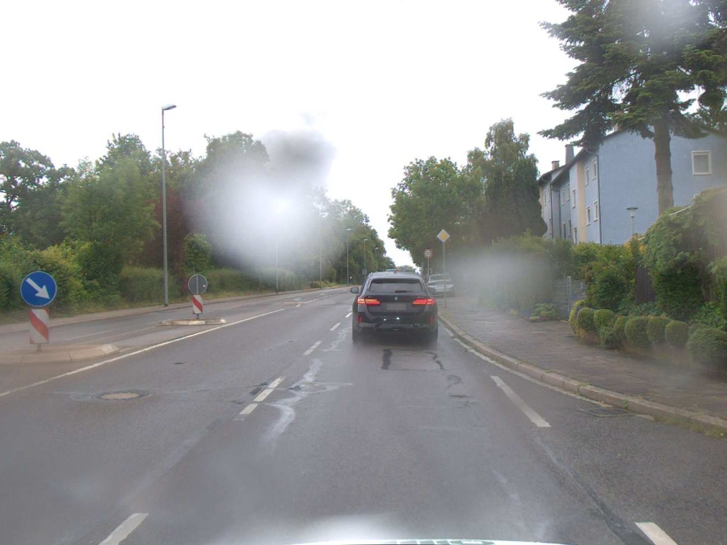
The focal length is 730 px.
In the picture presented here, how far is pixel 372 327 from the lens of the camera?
15.0 meters

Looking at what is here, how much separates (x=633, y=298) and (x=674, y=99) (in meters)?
11.3

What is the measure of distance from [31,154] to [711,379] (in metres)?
82.0

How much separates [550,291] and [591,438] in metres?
14.4

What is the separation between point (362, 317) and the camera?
15.1m

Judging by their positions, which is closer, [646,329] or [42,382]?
[42,382]

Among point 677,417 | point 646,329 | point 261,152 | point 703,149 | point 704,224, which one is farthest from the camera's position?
point 261,152

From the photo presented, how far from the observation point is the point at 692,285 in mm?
11422

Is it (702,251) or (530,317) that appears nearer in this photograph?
(702,251)

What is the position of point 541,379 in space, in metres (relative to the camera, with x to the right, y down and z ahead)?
(2.65, 1.52, 10.81)

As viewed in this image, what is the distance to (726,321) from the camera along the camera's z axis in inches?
414

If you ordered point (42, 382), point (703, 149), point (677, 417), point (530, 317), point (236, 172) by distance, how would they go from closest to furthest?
1. point (677, 417)
2. point (42, 382)
3. point (530, 317)
4. point (703, 149)
5. point (236, 172)

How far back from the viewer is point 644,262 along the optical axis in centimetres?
1325

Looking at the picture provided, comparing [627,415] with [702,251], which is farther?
[702,251]

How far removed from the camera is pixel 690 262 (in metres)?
10.5

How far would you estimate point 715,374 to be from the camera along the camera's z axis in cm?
966

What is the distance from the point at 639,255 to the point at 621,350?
2040 millimetres

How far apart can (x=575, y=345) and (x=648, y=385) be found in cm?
459

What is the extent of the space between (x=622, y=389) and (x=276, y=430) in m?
4.31

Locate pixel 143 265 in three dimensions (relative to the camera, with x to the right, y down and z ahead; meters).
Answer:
(-13.55, -0.39, 46.01)

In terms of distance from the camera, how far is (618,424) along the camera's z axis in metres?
7.28

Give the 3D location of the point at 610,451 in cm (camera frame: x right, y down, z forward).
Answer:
(209, 144, 611)

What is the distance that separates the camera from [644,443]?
6472 mm
